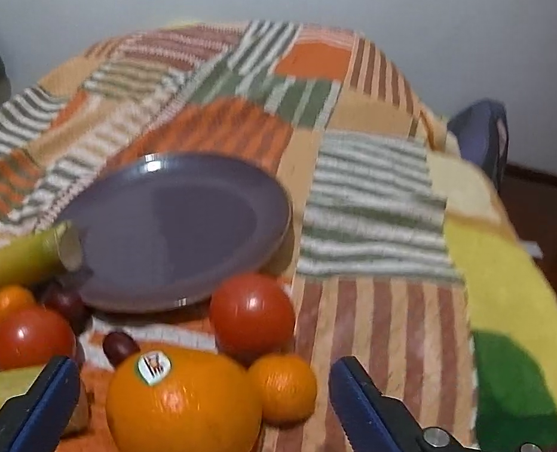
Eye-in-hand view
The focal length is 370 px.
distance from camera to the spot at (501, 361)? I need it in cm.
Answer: 20.6
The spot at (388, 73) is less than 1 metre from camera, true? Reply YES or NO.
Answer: YES
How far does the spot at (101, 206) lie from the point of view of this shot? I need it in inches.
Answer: 11.6
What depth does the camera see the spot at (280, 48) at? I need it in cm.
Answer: 63.5
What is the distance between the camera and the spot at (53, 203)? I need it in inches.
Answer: 11.5
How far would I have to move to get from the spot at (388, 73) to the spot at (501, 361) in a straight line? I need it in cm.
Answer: 55.7
